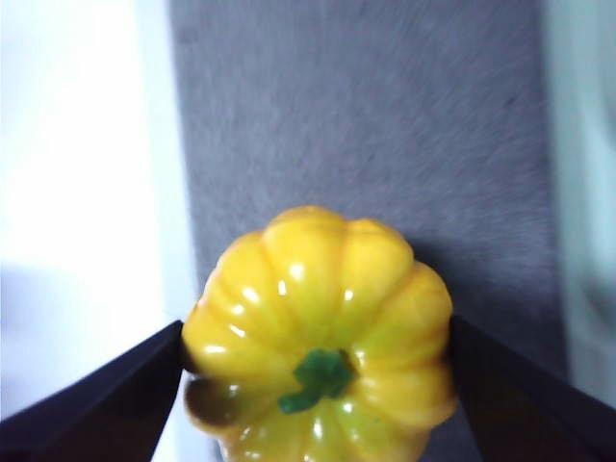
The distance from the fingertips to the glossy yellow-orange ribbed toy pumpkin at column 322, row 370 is 17mm.
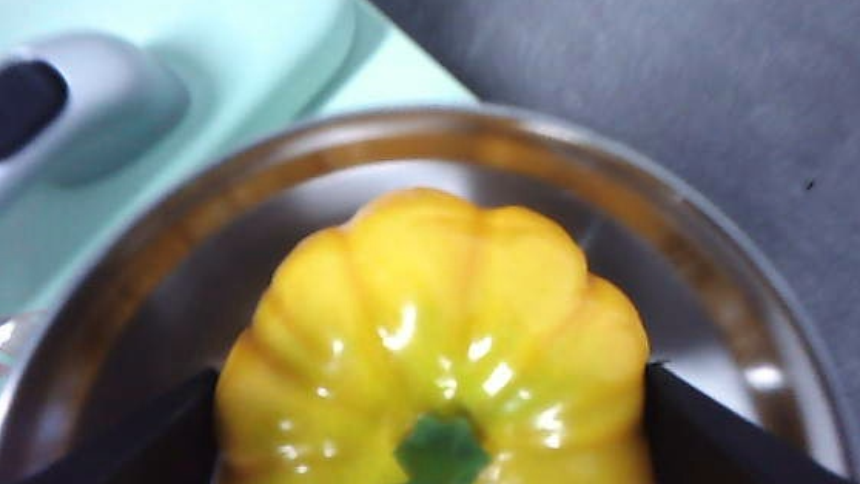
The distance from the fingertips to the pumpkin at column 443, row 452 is 17mm.
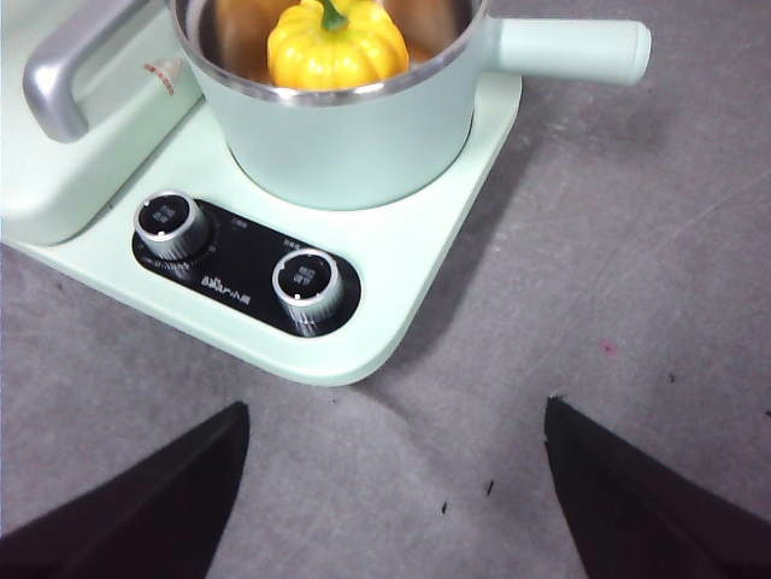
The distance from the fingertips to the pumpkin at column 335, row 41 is 245mm.
